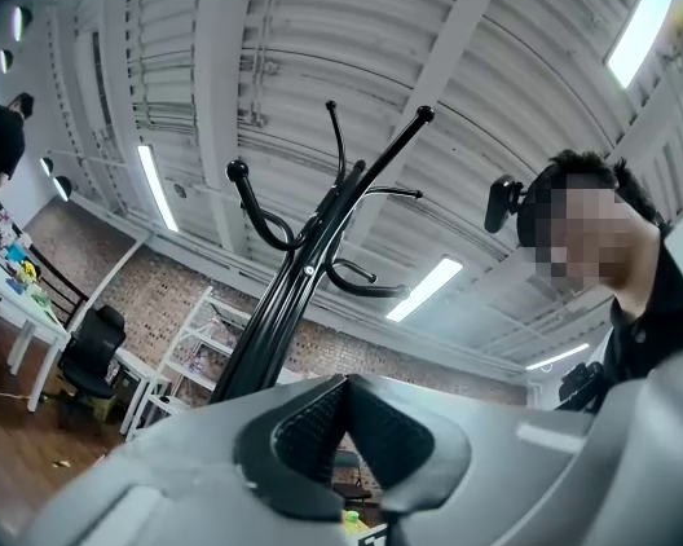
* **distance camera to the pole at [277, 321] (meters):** 0.18
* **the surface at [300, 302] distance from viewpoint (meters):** 0.20
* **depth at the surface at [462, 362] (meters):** 3.19
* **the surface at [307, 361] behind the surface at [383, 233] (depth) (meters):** 0.49
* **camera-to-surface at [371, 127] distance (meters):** 1.36
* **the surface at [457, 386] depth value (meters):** 2.93
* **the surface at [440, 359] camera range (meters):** 3.13
